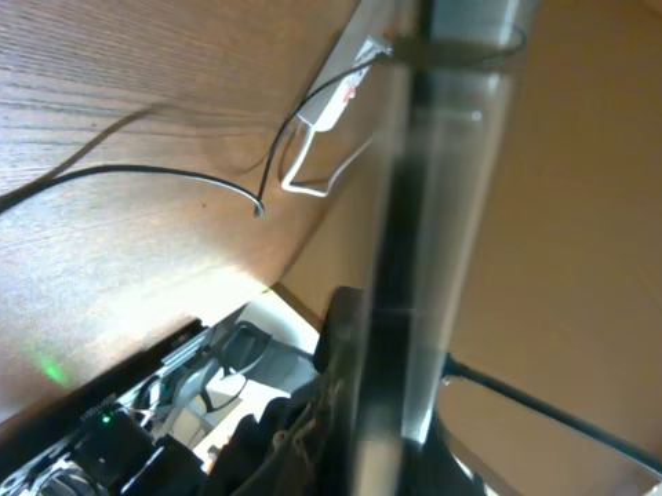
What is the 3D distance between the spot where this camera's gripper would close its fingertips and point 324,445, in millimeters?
27

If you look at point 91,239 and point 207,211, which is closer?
point 91,239

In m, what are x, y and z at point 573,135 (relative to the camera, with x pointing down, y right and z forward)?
(-0.183, 0.393, 0.690)

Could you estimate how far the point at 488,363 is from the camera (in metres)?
0.809

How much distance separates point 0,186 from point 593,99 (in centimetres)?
75.5

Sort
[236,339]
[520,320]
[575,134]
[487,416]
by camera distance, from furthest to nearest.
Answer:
[236,339] > [487,416] > [520,320] > [575,134]

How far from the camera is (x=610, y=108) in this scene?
666 millimetres

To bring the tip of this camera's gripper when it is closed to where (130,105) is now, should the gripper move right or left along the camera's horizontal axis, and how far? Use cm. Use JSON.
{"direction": "left", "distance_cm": 12.3}

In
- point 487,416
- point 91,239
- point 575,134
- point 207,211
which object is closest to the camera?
point 91,239

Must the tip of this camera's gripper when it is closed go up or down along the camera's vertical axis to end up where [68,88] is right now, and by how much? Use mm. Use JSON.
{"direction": "up", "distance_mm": 111}

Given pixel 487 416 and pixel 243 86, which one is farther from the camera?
pixel 487 416

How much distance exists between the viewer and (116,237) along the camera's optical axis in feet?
1.142

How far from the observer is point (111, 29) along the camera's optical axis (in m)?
0.226

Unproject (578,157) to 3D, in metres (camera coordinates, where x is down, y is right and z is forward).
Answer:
(-0.147, 0.403, 0.692)

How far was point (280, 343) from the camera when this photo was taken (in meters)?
2.440

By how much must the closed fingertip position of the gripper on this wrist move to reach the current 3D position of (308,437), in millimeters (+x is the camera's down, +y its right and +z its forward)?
(-5, -12, -25)

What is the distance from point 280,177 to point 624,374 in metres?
0.667

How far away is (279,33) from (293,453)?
338 mm

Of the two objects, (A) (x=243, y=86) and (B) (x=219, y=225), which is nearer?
(A) (x=243, y=86)

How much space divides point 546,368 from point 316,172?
0.537 meters

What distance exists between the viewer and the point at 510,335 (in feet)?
2.572

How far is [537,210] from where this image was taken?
0.729m

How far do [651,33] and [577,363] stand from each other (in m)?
0.547

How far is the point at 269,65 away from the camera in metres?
0.359

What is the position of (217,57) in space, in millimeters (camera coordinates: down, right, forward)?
(-126, -74, 302)

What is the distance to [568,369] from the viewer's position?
2.486ft

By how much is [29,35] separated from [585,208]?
0.743m
